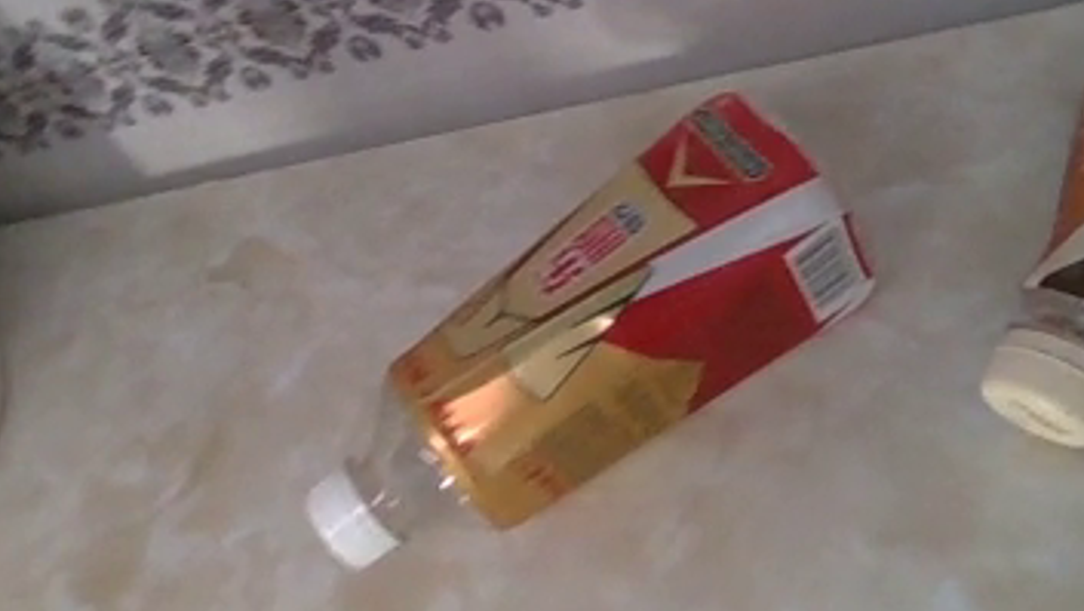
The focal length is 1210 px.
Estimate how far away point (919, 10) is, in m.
0.438
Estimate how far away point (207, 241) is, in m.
0.562
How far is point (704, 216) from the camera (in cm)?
33.7
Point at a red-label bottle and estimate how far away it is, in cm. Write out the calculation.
Position in the image: (603, 339)
Endpoints: (310, 517), (818, 178)
Apparent size = √((818 − 310)² + (517 − 178)²) = 611 px
True size ≈ 18.0 cm
Distance = focal length × true size ÷ apparent size = 1210 × 18.0 ÷ 611 = 35.6 cm
